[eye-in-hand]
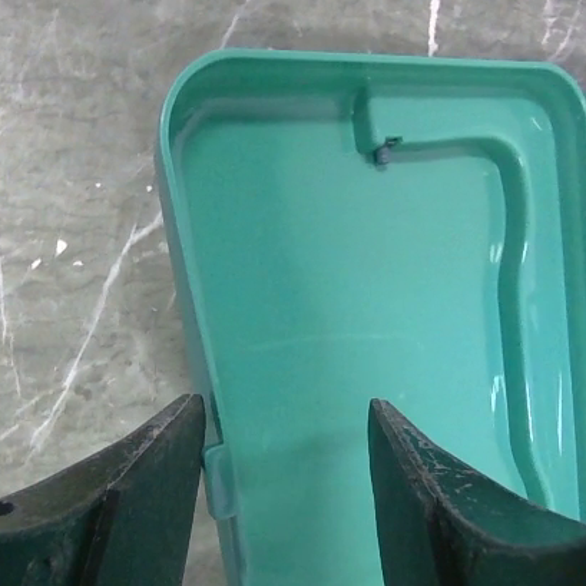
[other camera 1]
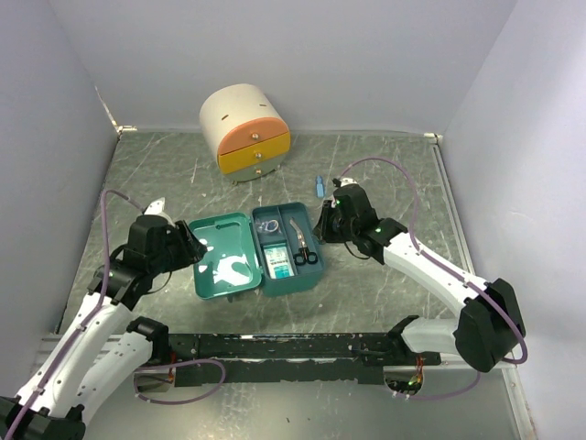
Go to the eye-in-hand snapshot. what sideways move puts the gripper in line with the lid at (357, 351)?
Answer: 0.5in right.
